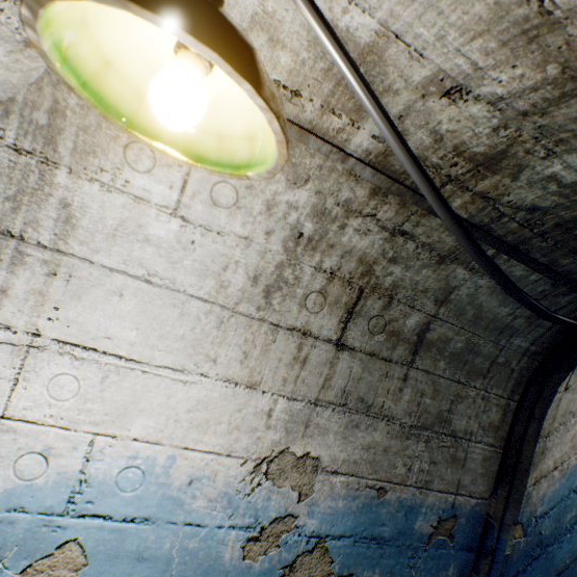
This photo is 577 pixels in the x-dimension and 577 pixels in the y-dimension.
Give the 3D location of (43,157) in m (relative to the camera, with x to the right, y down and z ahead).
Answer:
(-0.90, -0.48, 1.29)

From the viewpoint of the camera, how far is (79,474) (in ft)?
4.55

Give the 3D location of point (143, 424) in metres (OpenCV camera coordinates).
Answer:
(-0.63, 0.60, 1.47)

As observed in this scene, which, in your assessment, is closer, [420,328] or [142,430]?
[142,430]

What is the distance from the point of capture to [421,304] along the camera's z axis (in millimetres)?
1800

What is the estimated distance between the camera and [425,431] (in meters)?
1.94

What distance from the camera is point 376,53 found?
96 cm

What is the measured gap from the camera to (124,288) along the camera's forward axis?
1.44 meters

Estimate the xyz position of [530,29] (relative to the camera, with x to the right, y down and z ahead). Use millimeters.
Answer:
(535, -569, 735)

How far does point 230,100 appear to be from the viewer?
31.5 inches

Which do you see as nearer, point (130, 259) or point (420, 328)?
point (130, 259)

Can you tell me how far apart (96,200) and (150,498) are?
1292mm

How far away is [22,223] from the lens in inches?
52.3

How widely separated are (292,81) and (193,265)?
0.82m

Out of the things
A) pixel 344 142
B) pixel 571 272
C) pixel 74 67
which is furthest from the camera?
pixel 571 272

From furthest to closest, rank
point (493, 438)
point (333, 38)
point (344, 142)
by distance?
1. point (493, 438)
2. point (344, 142)
3. point (333, 38)

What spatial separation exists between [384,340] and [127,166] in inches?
57.6

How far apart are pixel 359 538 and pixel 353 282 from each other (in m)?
1.43

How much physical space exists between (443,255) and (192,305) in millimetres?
1240

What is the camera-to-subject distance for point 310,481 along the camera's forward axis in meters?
1.70

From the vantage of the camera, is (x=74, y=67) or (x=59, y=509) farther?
(x=59, y=509)

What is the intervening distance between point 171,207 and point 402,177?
0.96 m

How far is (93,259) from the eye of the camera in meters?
1.40
